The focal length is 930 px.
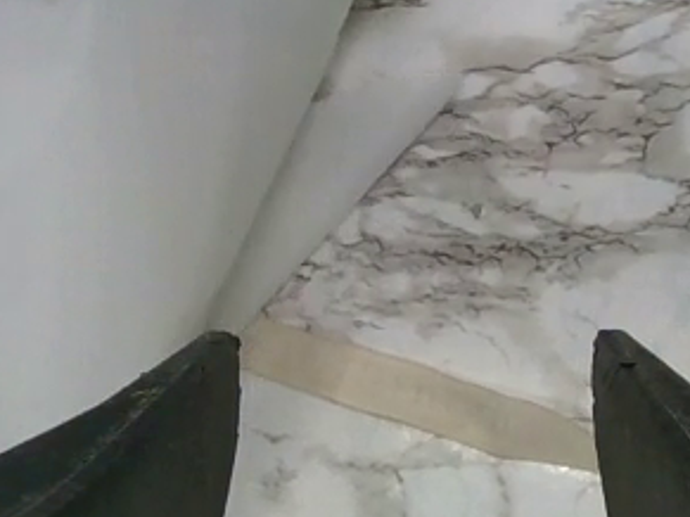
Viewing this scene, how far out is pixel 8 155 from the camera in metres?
0.33

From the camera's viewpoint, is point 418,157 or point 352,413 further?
point 418,157

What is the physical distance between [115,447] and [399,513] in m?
0.28

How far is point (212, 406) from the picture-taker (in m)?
0.14

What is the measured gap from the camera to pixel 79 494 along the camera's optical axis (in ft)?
0.29

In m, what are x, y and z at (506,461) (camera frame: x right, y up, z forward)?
(0.063, -0.078, 0.357)

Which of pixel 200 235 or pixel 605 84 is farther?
pixel 605 84

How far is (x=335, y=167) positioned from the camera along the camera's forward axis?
1.445 ft

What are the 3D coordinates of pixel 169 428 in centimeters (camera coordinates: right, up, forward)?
(-2.1, -2.0, 11.6)

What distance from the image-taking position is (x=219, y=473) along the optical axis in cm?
14.0

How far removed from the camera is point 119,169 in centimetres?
33.9

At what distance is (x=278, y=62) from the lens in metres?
0.39

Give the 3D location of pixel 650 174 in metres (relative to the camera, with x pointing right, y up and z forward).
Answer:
(0.127, 0.035, 0.374)

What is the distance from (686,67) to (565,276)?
106 mm

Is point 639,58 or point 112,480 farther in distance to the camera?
point 639,58

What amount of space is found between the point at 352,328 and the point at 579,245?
0.10 m

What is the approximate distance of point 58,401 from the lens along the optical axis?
0.36 metres

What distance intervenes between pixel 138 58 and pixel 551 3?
0.20 m

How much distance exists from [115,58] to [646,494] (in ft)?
0.88

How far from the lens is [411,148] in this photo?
42.7cm

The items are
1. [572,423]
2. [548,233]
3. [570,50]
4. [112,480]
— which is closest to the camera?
[112,480]

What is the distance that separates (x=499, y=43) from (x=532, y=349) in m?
0.15

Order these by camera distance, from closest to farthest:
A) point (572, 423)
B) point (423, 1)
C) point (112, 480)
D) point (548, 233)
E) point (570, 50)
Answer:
point (112, 480), point (572, 423), point (548, 233), point (570, 50), point (423, 1)
